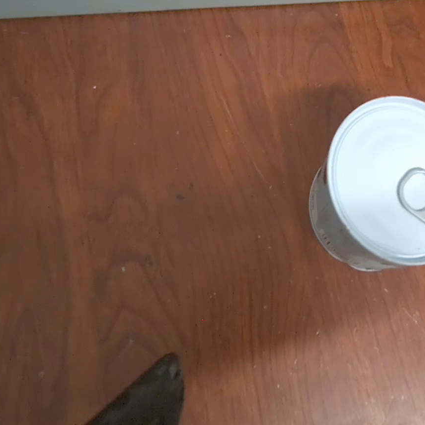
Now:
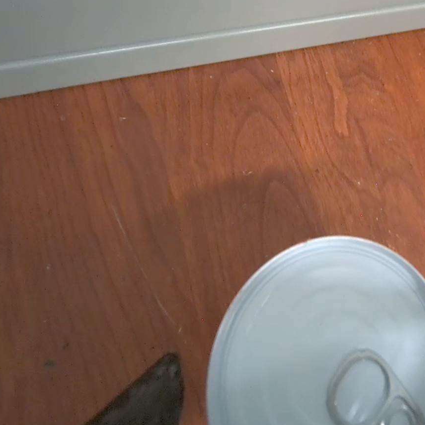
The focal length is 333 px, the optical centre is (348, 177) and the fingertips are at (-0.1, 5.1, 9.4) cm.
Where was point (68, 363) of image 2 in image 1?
[193, 199]
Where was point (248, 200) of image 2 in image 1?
[319, 104]
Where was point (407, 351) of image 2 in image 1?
out of view
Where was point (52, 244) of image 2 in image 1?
[180, 117]
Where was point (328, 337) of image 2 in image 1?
[397, 158]
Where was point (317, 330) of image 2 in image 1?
[390, 153]
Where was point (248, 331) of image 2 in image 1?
[348, 150]
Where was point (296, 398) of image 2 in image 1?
[379, 189]
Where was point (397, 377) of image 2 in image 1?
out of view
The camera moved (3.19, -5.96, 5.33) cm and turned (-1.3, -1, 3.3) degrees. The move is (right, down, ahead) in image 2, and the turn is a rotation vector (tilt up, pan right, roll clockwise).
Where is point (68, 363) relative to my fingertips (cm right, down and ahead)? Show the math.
Same point in image 1: (193, 199)
Lens distortion: small
Corrected for the turn = (193, 199) rotated by (1.3, 1, -3.3) degrees = (202, 200)
Disparity in y = 200 - 363 = -163 px
Pixels from centre = 200 - 177 = 23 px
Depth = (focal length * move down - pixels from centre * move ahead) / disparity = (333 * (-5.96) - 23 * 5.33) / (-163) = (-1984.68 - 122.59) / (-163) = -2107.27 / (-163) = 12.9 cm
Right of the camera: about -10.9 cm
Down from the camera: about 6.7 cm
From the fingertips = (right, down, depth) - fingertips = (-10.9, 6.7, 12.9) - (-0.1, 5.1, 9.4) = (-10.8, 1.6, 3.5) cm
Between the fingers? no
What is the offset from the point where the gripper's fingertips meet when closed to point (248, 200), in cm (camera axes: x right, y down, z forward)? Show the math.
Same point in image 1: (319, 104)
Lens distortion: small, but non-square pixels can throw off triangulation
Depth: about 16.8 cm
Right of the camera = (x - centre x) * depth / focal length = (248 - 348) * 16.8 / 333 = -5.0 cm
Down from the camera = (y - centre y) * depth / focal length = (200 - 177) * 16.8 / 333 = 1.2 cm
From the fingertips = (right, down, depth) - fingertips = (-5.0, 1.2, 16.8) - (-0.1, 5.1, 9.4) = (-4.9, -3.9, 7.4) cm
Between the fingers? no
